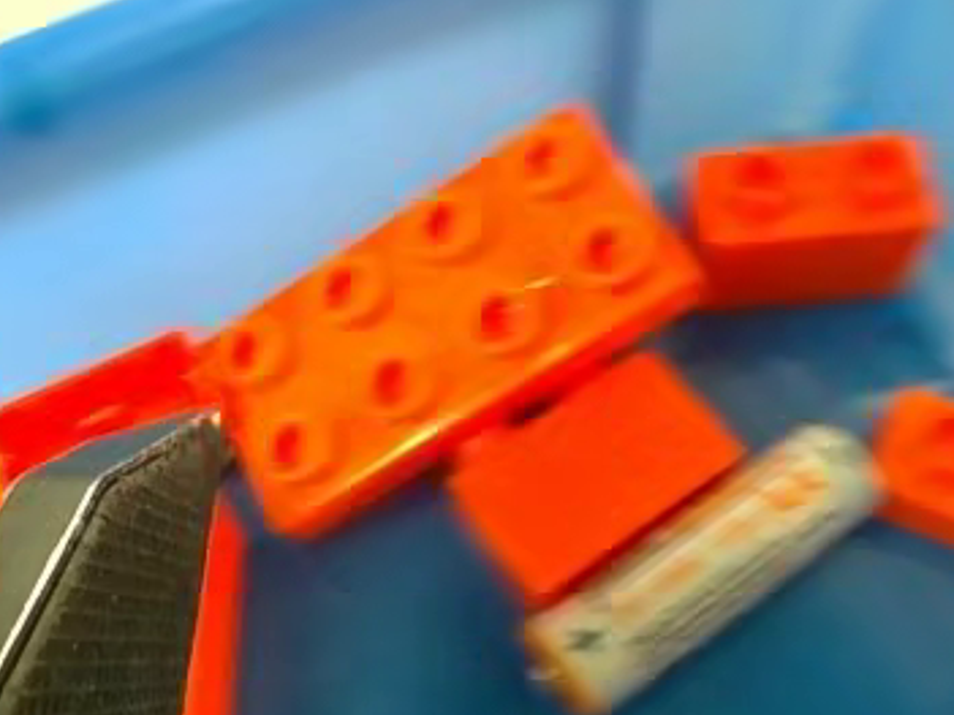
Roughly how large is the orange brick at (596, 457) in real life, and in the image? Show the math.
Physical span ≈ 3.6 cm
Edge pixels: (478, 545), (690, 389)
Apparent span = √((690 − 478)² + (545 − 389)²) = 263 px
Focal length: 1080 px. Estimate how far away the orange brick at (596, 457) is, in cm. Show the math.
Depth = focal length × physical span / apparent span = 1080 × 3.6 / 263 = 14.8 cm
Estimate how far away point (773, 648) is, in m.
0.145
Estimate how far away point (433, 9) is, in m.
0.131
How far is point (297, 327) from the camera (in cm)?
14.1
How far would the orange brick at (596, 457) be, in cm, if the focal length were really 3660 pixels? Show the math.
Depth = focal length × physical span / apparent span = 3660 × 3.6 / 263 = 50.1 cm
